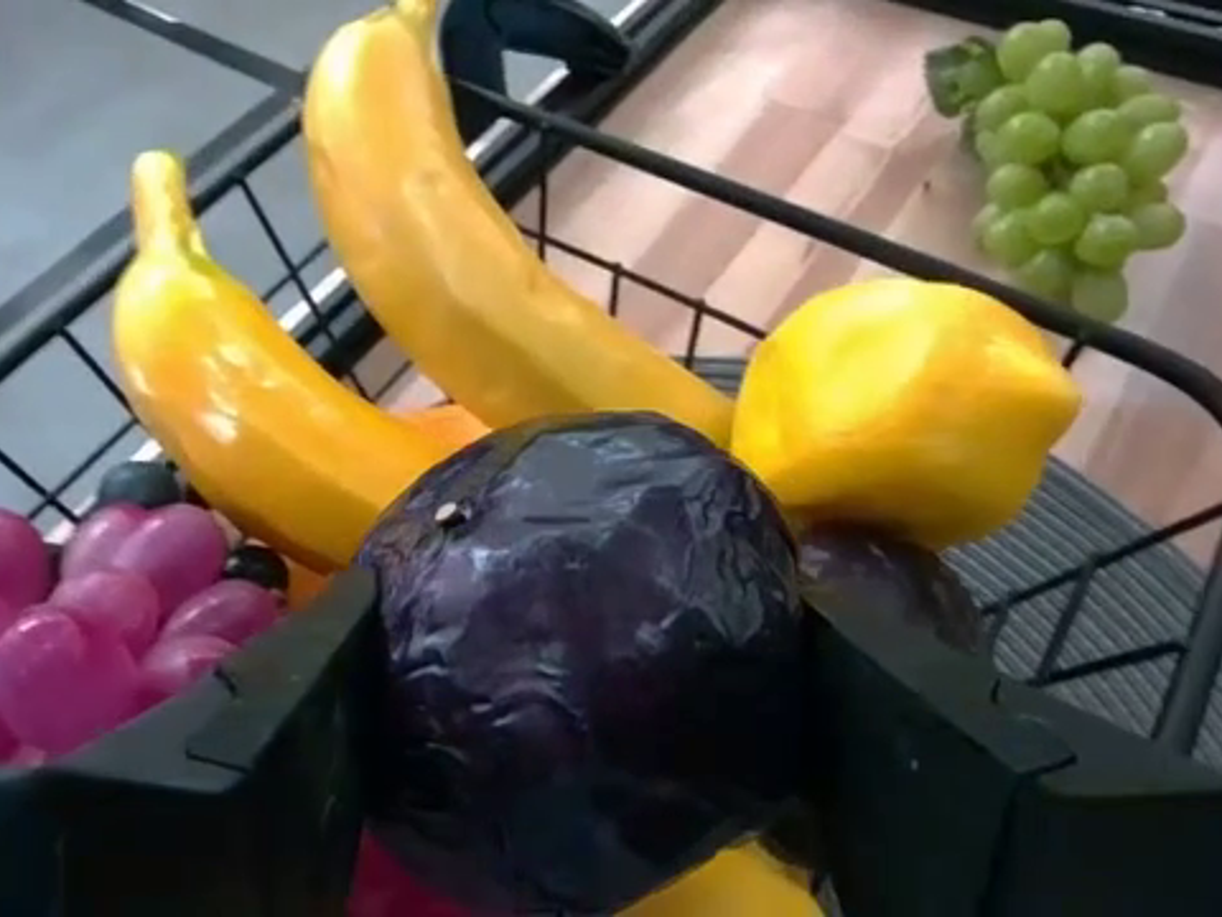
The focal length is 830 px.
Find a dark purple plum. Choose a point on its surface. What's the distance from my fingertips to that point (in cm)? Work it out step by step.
Where the fingertips would meet: pixel (593, 611), depth ~ 11.0 cm
Dark purple plum: pixel (586, 648), depth ~ 8.1 cm
Forward = object depth - fingertip depth = 8.1 - 11.0 = -2.9 cm
Right of the fingertips ~ -0.3 cm
Down from the fingertips ~ -0.1 cm
Distance = sqrt(forward**2 + right**2 + down**2) = sqrt((-2.9)**2 + (-0.3)**2 + (-0.1)**2) = 2.9 cm
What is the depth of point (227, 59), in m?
1.970
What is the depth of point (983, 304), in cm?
13.7
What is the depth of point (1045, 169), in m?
0.296
